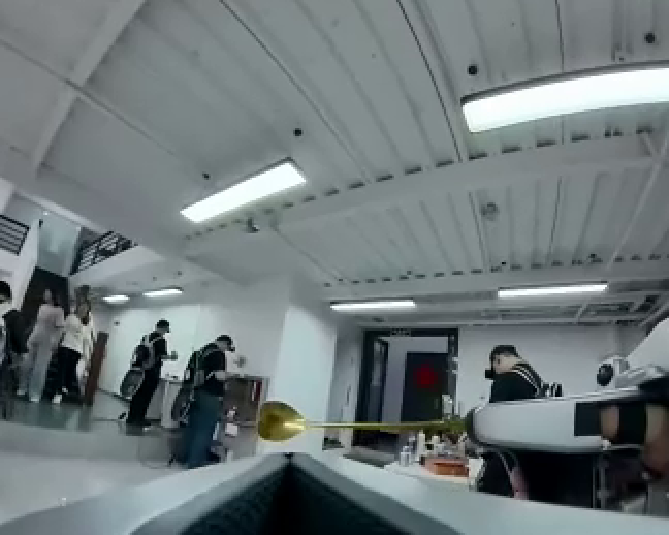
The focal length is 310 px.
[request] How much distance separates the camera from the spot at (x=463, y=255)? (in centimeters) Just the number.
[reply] 357.1
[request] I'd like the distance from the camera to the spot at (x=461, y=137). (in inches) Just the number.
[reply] 81.2
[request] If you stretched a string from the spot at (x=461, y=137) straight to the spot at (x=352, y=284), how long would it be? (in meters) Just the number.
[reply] 3.012
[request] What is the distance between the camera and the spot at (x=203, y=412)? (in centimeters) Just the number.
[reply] 324.6
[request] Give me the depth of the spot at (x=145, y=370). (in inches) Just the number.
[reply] 141.7
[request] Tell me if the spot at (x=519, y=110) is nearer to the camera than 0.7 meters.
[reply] no
